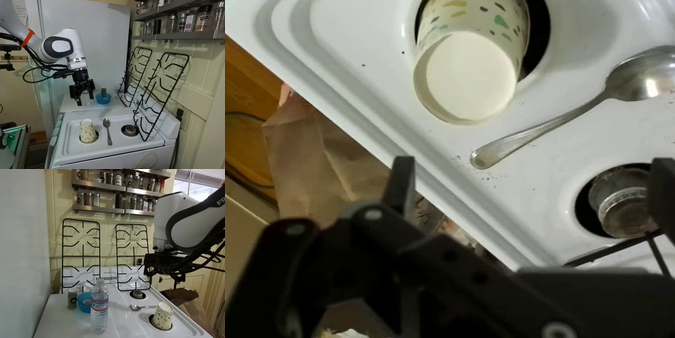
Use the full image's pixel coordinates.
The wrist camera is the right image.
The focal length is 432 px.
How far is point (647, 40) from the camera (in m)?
0.318
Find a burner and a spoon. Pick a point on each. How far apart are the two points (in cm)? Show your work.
Burner: at (618, 202), depth ≈ 39.1 cm
Spoon: at (564, 116), depth ≈ 36.2 cm
Offset across the image ≈ 9.6 cm
Depth offset = 39.1 - 36.2 = 2.9 cm
Straight-line distance = √(offset across the image² + depth offset²) = √(9.6² + 2.9²) = 10.0 cm
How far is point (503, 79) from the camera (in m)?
0.244
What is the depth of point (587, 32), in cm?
31.9
